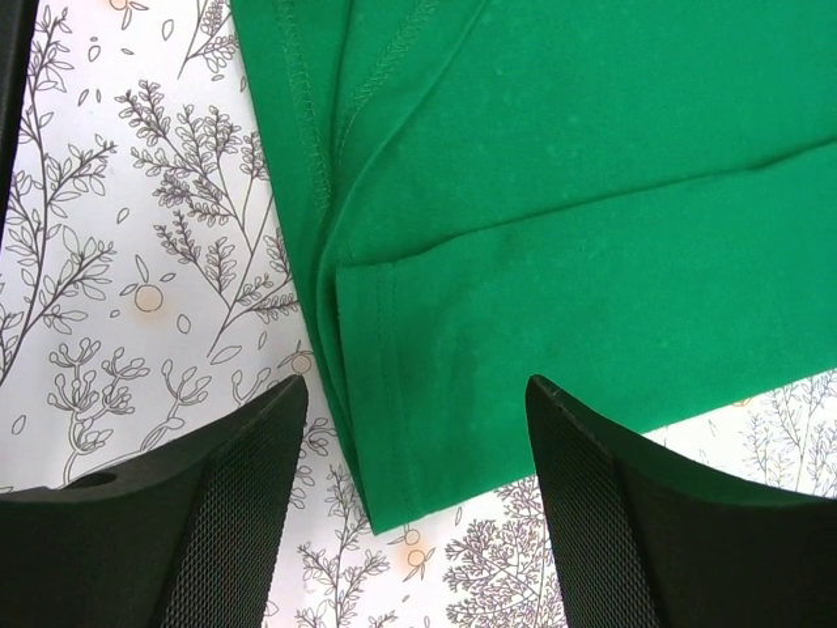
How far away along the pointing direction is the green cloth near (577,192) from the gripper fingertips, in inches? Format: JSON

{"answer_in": 3}

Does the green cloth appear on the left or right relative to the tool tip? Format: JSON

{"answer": "right"}

